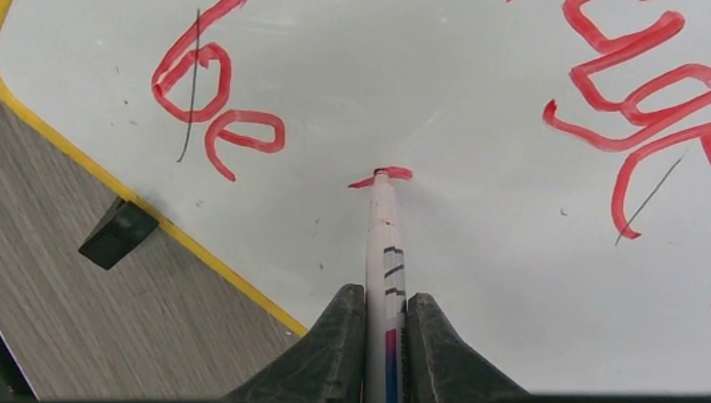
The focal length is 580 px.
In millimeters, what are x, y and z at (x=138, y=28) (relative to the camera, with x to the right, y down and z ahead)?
(-65, -52, 181)

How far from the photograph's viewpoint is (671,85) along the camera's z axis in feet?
0.45

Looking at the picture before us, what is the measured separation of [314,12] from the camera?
0.16 meters

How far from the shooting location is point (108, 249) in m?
0.22

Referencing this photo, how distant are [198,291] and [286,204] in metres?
0.09

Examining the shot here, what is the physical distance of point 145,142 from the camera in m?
0.21

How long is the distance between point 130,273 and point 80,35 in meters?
0.11

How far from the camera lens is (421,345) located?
10.3cm

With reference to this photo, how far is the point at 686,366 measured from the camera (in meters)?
0.18

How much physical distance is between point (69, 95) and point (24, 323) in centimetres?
10.6

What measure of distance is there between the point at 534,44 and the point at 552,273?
76mm

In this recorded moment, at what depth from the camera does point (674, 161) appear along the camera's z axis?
14.8cm

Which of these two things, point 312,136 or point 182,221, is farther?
point 182,221

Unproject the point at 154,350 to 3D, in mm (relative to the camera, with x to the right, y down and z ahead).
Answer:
(-89, 67, 259)

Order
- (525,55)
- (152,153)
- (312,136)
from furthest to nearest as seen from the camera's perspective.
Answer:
1. (152,153)
2. (312,136)
3. (525,55)

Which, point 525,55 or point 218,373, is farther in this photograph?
point 218,373

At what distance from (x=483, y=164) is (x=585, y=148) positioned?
0.096ft

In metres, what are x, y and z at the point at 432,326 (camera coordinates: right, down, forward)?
(0.016, 0.025, 0.114)

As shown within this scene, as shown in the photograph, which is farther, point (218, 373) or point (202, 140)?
point (218, 373)

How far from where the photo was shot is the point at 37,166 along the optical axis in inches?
9.69

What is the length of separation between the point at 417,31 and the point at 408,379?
0.292ft

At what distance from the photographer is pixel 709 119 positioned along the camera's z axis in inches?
5.49

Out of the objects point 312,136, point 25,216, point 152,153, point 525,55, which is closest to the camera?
point 525,55
